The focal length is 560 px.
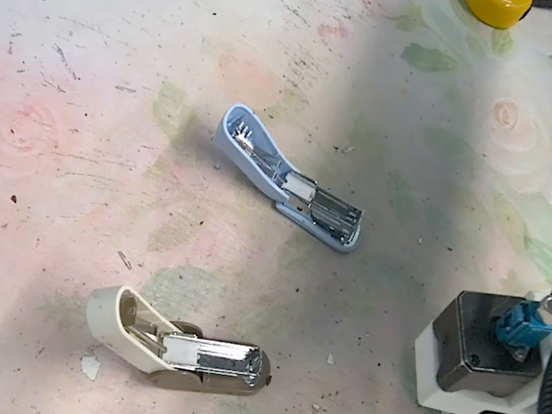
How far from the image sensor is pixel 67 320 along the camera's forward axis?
289mm

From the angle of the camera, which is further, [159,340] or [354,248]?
[354,248]

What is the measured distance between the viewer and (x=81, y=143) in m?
0.347

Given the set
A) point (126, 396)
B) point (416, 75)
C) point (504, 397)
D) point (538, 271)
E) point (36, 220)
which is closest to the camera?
point (504, 397)

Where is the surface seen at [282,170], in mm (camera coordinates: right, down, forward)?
(3, -18, 361)

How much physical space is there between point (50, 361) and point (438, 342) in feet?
0.629

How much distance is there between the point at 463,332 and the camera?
200 millimetres

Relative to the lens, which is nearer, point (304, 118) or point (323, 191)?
point (323, 191)

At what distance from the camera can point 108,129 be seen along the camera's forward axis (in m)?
0.358

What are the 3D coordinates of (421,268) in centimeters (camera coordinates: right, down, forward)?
(9.8, 4.2, 37.8)

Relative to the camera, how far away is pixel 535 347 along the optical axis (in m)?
0.200

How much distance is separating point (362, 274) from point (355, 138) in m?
0.102

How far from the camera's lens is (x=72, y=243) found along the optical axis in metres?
0.313

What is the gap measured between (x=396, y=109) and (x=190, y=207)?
0.614ft

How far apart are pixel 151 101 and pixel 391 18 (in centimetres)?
22.6

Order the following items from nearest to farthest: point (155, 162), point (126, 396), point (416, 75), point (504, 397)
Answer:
point (504, 397), point (126, 396), point (155, 162), point (416, 75)

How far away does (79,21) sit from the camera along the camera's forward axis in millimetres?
394

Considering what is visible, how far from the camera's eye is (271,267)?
343 millimetres

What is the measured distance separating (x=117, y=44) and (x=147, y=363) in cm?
21.8

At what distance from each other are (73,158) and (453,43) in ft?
1.091

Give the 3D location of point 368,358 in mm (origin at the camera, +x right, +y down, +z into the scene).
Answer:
(56, 88, 331)

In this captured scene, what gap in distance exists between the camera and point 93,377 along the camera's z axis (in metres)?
0.277

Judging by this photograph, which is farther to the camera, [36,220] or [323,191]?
[323,191]
